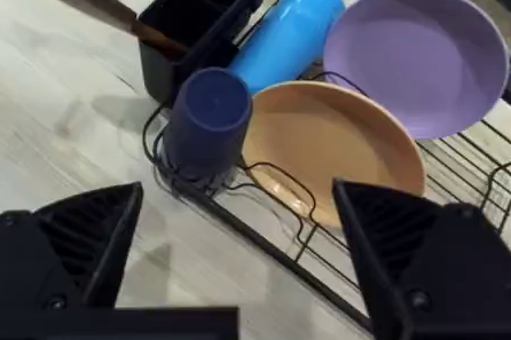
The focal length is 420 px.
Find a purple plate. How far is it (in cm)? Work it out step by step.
Pixel: (416, 47)
Edges: (355, 3), (492, 107)
Size in the image = √((492 − 355)² + (107 − 3)²) = 172 px
Real size ≈ 16.7 cm
Distance from the camera = focal length × real size / size in the image = 420 × 16.7 / 172 = 40.8 cm
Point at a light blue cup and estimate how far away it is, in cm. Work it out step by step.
Pixel: (284, 45)
Edges: (266, 17), (313, 60)
Size in the image = √((313 − 266)² + (60 − 17)²) = 64 px
Real size ≈ 6.5 cm
Distance from the camera = focal length × real size / size in the image = 420 × 6.5 / 64 = 42.7 cm
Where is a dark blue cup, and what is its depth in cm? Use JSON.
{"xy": [212, 107], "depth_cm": 30.2}
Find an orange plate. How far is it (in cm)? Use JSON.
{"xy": [322, 133], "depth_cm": 38.0}
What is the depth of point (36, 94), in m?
0.43
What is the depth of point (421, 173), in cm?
33.4
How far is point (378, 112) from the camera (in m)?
0.32
